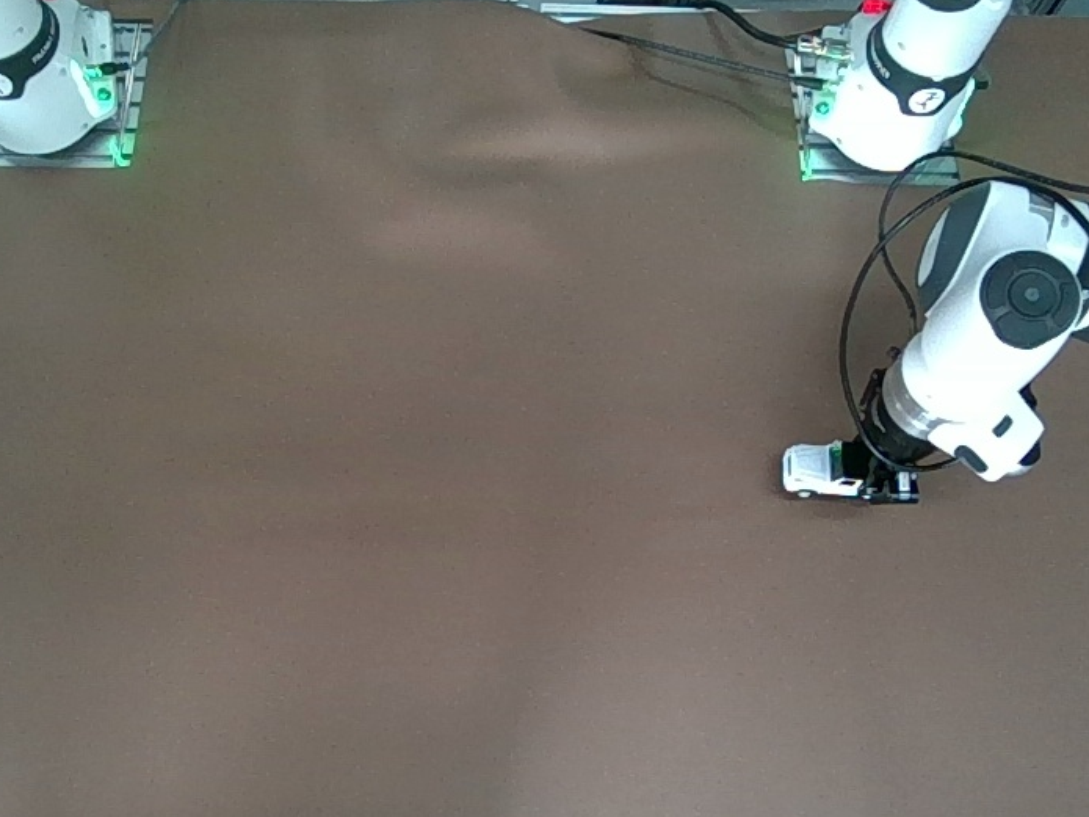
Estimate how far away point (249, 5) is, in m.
1.322
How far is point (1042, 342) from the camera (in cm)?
71.3
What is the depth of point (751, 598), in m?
1.077
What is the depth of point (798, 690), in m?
1.045
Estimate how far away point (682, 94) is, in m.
1.269
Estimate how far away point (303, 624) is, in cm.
106.9
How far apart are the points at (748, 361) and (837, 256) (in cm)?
18.1
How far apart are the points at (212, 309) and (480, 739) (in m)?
0.580
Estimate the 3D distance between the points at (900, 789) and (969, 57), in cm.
77.3
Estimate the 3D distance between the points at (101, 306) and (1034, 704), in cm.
110.3
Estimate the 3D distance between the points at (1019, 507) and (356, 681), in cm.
73.5
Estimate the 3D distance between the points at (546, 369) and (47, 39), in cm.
67.5
